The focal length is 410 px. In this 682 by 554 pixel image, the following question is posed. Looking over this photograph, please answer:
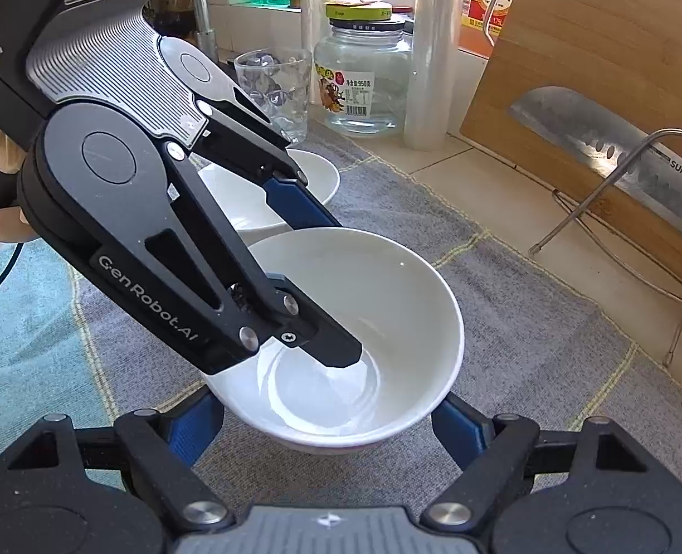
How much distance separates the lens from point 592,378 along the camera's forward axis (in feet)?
0.771

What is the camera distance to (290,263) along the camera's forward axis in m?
0.179

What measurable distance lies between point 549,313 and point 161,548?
0.292 meters

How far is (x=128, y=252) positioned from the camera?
3.47 inches

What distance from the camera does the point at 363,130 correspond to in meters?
0.458

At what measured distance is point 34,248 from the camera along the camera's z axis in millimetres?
316

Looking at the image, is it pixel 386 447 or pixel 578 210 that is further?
pixel 578 210

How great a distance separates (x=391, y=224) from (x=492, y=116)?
133 mm

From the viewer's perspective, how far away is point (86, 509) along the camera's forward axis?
46 mm

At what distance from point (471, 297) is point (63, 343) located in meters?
0.292

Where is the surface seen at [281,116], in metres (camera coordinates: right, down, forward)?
(-0.061, -0.167, 0.407)

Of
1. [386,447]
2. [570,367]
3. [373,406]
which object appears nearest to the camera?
[373,406]

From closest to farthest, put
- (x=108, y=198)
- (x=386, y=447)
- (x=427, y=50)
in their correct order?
1. (x=108, y=198)
2. (x=386, y=447)
3. (x=427, y=50)

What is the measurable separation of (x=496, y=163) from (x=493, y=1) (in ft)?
0.599

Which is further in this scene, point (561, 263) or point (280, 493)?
point (561, 263)

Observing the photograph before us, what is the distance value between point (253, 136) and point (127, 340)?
0.166 meters

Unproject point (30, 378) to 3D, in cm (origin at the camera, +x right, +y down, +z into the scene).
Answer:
(-21.2, 6.7, 22.0)

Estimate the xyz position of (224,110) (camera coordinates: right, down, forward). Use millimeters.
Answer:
(-51, -75, 169)

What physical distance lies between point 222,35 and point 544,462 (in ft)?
3.200

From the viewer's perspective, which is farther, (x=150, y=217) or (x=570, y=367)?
(x=570, y=367)

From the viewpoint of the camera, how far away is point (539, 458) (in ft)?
0.281

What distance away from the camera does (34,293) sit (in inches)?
10.86

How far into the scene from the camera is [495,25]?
360 millimetres
